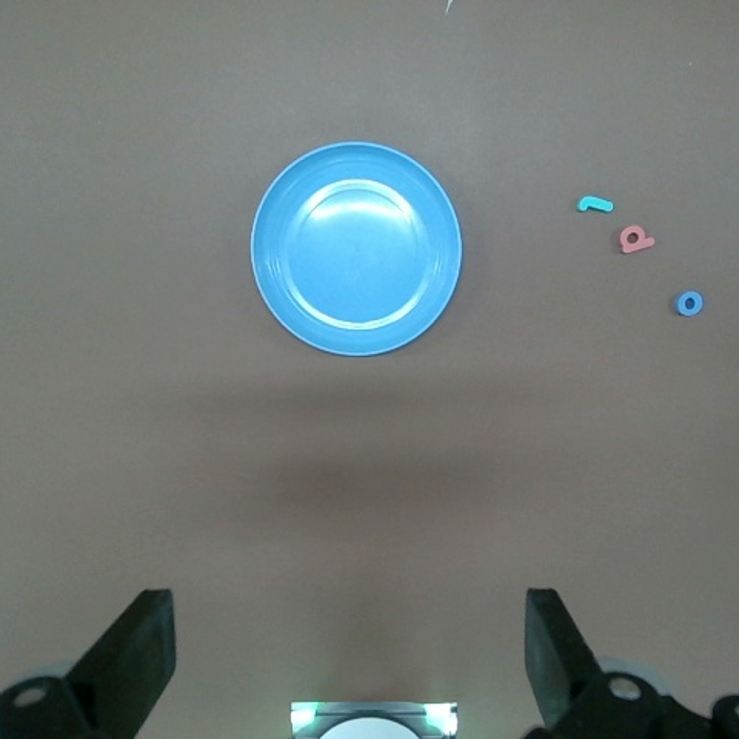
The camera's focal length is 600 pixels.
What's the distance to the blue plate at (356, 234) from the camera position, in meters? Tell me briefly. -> The blue plate at (356, 234) lies at roughly 0.58 m from the camera.
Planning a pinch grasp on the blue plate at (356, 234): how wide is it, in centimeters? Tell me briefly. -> The width across the blue plate at (356, 234) works out to 20 cm.
